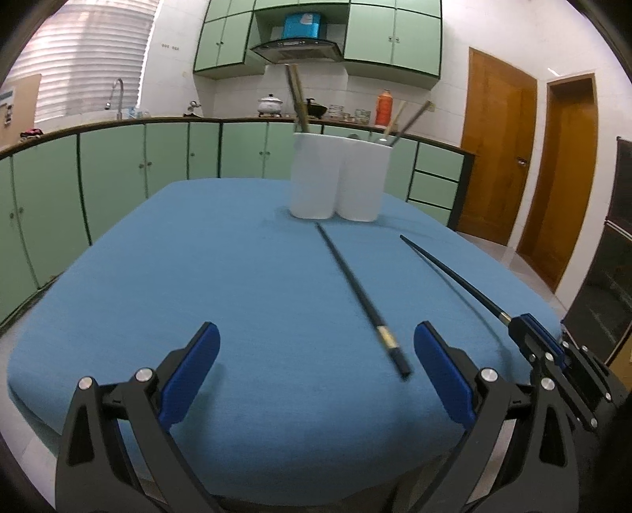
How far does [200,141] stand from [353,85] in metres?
1.49

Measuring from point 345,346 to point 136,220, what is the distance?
332 millimetres

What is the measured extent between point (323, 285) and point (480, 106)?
2618mm

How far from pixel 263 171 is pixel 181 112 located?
1145mm

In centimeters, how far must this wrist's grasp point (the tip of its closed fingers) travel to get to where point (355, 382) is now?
4.0

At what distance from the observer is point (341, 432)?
9.2cm

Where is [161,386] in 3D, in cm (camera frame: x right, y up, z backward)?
(-5.2, -4.2, -6.0)

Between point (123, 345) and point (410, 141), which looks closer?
point (123, 345)

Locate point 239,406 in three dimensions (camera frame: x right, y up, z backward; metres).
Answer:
(-0.038, -0.071, -0.098)

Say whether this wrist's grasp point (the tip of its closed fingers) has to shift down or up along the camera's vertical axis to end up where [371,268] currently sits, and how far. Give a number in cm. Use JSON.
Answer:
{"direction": "up", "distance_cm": 2.6}

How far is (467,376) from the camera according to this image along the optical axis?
65 mm

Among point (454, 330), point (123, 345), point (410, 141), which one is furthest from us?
point (410, 141)

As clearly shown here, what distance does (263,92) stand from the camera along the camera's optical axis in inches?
81.55

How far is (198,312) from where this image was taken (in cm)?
15.1

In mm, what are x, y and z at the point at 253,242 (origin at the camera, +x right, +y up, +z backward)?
(-70, 19, -257)

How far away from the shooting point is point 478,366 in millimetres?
130

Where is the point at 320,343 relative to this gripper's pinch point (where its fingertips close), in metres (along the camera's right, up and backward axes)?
(0.002, -0.017, -0.014)

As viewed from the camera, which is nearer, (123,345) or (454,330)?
(123,345)

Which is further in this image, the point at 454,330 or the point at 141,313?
the point at 454,330

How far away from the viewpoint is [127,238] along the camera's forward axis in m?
0.23

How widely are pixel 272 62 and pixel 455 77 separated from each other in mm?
1844

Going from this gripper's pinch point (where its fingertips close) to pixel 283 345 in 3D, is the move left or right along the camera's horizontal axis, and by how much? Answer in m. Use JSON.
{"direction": "left", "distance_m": 0.021}

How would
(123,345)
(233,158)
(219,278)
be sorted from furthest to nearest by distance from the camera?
1. (233,158)
2. (219,278)
3. (123,345)

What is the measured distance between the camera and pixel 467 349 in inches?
5.70

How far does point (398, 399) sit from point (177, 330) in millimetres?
139

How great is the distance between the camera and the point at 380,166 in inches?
13.10

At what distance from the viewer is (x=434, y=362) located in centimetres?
8.7
